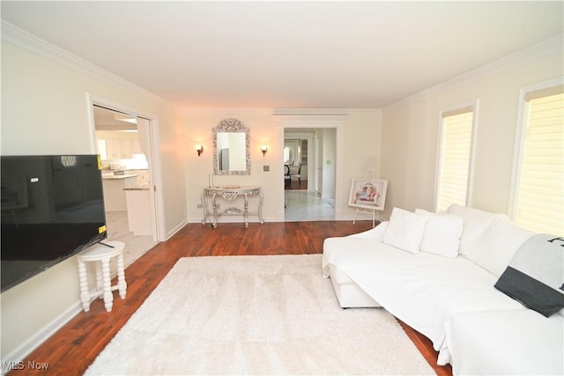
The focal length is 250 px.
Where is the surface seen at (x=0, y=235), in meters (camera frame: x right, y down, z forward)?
(-1.73, 0.29, 1.54)

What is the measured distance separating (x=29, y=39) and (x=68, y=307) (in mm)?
2289

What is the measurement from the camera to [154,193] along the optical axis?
4211 millimetres

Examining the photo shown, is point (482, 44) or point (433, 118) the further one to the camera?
point (433, 118)

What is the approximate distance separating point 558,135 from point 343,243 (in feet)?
6.85

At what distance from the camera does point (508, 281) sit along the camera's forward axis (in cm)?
184

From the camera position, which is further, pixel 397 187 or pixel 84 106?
pixel 397 187

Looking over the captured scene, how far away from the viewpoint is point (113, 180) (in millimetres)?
5996

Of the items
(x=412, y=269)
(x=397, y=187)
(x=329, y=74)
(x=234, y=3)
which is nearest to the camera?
(x=234, y=3)

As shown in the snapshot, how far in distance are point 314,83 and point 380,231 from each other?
2.07 meters

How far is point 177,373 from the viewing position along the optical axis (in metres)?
1.71

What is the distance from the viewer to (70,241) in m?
2.07

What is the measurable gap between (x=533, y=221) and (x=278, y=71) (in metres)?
2.92

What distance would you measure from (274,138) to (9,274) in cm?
447

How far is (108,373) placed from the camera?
1701 millimetres

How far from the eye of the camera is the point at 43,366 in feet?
5.86

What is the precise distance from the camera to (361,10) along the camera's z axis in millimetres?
1619

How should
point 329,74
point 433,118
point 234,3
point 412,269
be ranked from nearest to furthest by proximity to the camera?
point 234,3, point 412,269, point 329,74, point 433,118

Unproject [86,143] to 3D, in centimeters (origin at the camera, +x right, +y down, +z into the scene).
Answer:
(-200, -46, 257)

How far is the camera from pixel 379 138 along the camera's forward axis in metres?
5.54

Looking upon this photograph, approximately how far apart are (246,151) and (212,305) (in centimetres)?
357

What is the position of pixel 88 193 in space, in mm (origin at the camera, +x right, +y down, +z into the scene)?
(-1752, 48, 2266)
